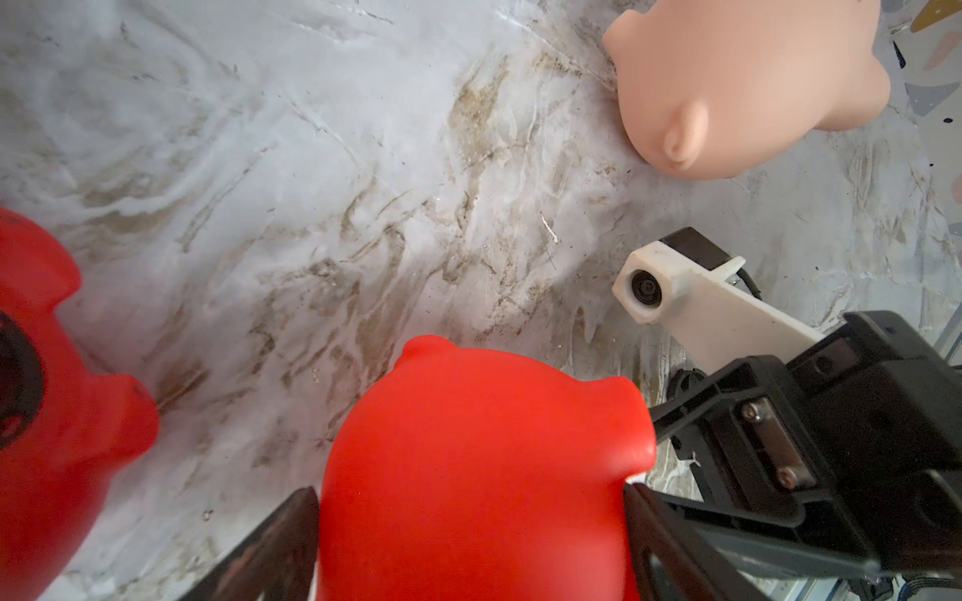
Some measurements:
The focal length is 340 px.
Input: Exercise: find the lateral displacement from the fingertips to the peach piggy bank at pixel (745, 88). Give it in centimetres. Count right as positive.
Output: 11.9
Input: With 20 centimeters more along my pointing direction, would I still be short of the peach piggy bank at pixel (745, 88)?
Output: No
